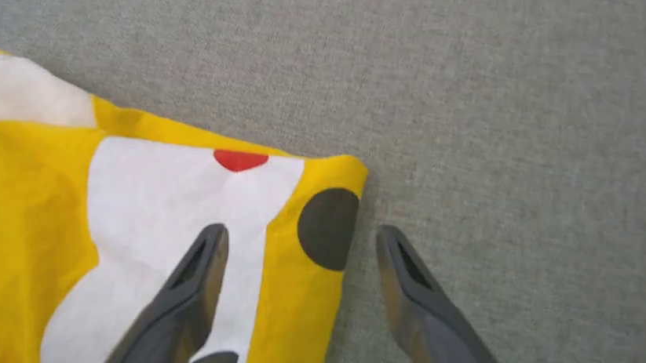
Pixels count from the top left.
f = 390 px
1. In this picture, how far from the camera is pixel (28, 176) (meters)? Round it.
0.15
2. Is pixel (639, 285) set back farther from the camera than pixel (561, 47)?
no
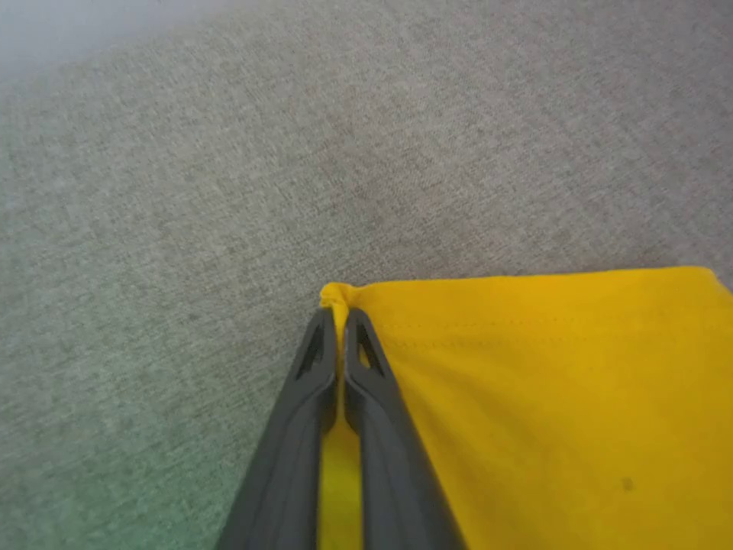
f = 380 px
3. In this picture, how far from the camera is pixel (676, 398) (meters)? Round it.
0.11
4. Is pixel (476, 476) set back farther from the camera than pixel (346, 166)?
no
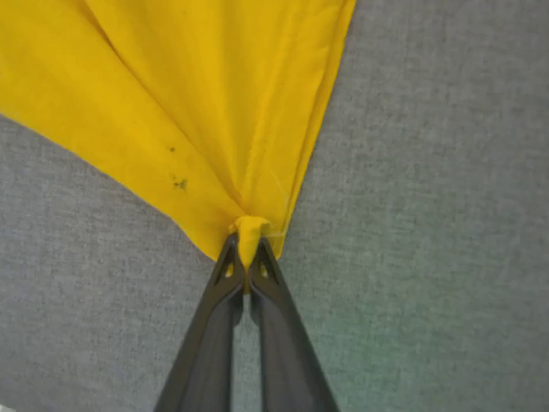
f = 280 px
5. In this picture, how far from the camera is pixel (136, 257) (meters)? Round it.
0.10
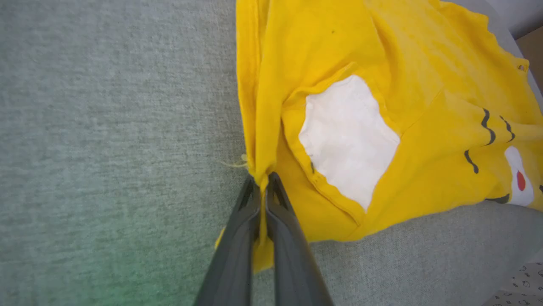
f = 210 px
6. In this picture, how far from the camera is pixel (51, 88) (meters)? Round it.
0.08
